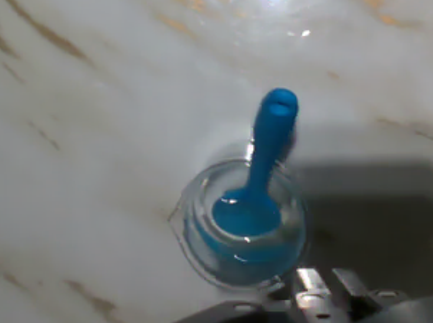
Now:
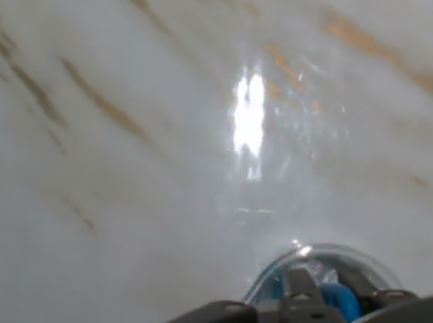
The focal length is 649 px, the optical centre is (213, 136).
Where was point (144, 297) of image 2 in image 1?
[109, 195]
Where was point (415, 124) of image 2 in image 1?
[327, 21]
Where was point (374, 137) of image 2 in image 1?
[292, 37]
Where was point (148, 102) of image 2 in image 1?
[87, 27]
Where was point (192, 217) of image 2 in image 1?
[139, 125]
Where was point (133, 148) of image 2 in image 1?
[80, 70]
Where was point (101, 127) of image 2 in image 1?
[49, 54]
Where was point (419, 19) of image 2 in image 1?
out of view
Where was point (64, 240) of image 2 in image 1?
[34, 155]
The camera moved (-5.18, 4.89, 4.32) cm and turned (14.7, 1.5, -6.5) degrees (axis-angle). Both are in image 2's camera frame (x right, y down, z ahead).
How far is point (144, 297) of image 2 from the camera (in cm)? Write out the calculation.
Match in image 1: (109, 195)
Lens distortion: small
Without the rotation = (109, 195) rotated by (-14.7, -1.5, 6.5) degrees = (69, 357)
Disparity in x = 69 - 144 = -75 px
Pixels from centre = 69 - 213 = -144 px
Depth = (focal length * move right - pixels from centre * move ahead) / disparity = (649 * (-5.18) - (-144) * 4.32) / (-75) = (-3361.82 - (-622.08)) / (-75) = -2739.74 / (-75) = 36.5 cm
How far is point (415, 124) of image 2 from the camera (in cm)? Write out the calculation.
Match in image 1: (327, 21)
Lens distortion: small
Without the rotation = (327, 21) rotated by (-14.7, -1.5, 6.5) degrees = (311, 201)
Disparity in x = 311 - 415 = -104 px
Pixels from centre = 311 - 213 = 98 px
Depth = (focal length * move right - pixels from centre * move ahead) / disparity = (649 * (-5.18) - 98 * 4.32) / (-104) = (-3361.82 - 423.36) / (-104) = -3785.18 / (-104) = 36.4 cm
